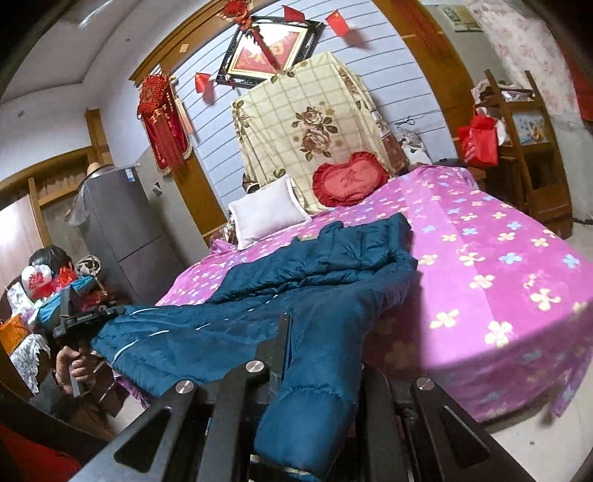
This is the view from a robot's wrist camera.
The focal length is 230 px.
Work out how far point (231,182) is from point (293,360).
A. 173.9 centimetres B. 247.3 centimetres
A. 173.9 centimetres

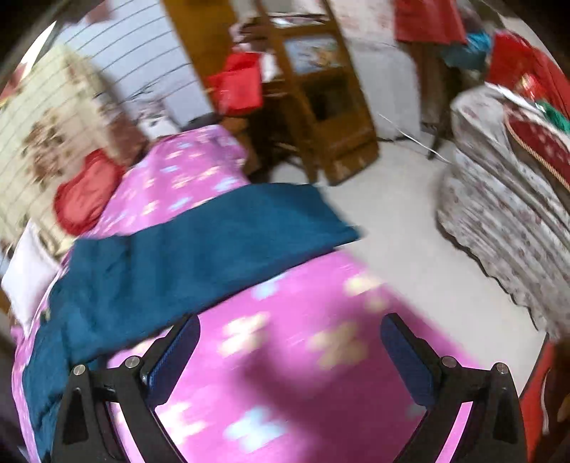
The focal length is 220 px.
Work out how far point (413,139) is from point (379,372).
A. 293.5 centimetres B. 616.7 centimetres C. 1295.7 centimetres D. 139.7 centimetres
D. 139.7 centimetres

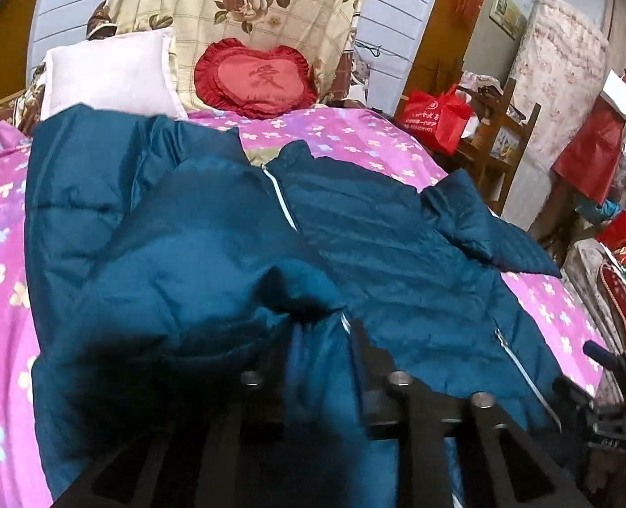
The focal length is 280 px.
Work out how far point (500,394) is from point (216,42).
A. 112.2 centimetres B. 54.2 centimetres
A. 112.2 centimetres

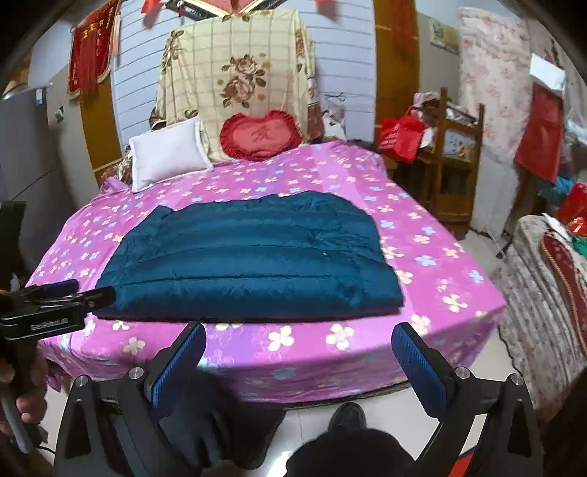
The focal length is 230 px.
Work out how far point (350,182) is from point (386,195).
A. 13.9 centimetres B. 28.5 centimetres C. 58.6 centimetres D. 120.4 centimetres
A. 13.9 centimetres

